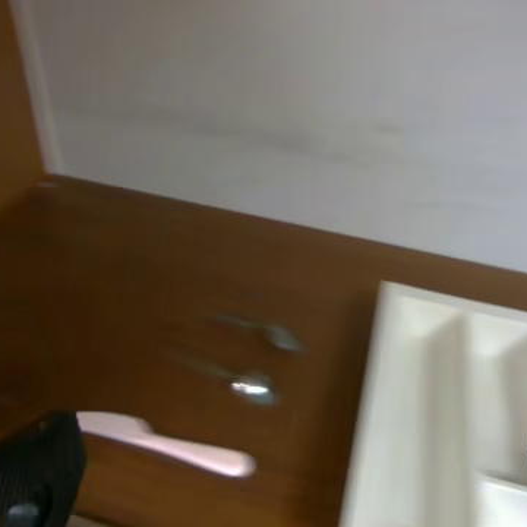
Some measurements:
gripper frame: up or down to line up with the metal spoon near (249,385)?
Move the gripper down.
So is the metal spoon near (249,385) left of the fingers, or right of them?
For the metal spoon near (249,385), it's left.
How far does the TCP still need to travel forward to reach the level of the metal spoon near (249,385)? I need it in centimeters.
29.6 centimeters along the approach axis.
